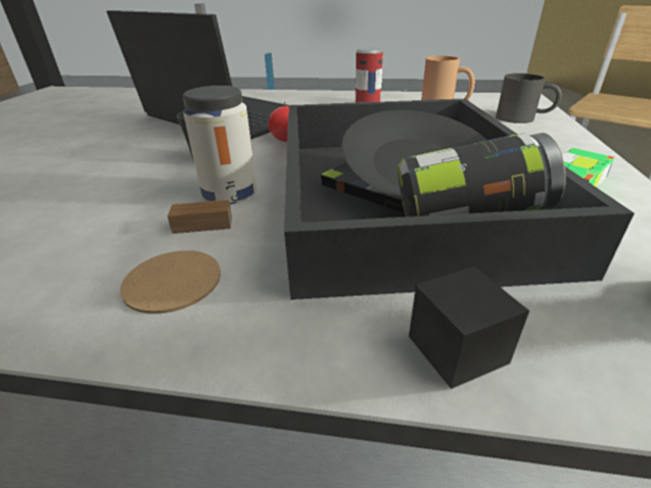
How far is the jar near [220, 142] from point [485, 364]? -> about 37.1 centimeters
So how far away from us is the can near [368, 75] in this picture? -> about 76.6 centimeters
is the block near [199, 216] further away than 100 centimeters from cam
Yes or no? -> no
